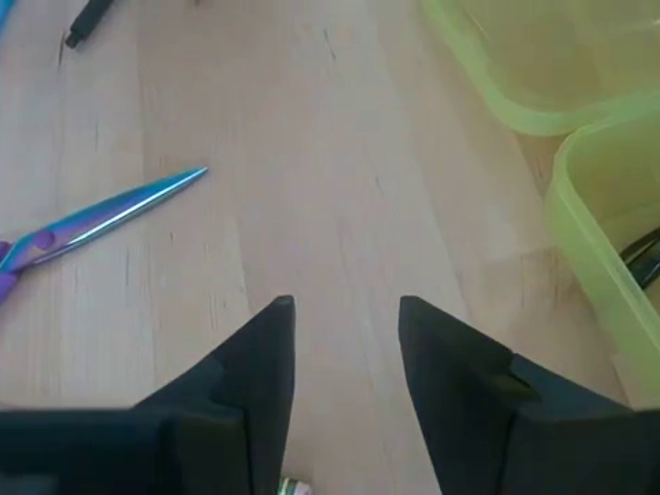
est. distance point (318, 464) to point (384, 450) (cm): 2.6
est. distance point (396, 290) to point (333, 131) (cm): 8.8
est. distance point (160, 112) to point (208, 219) (cm): 7.6
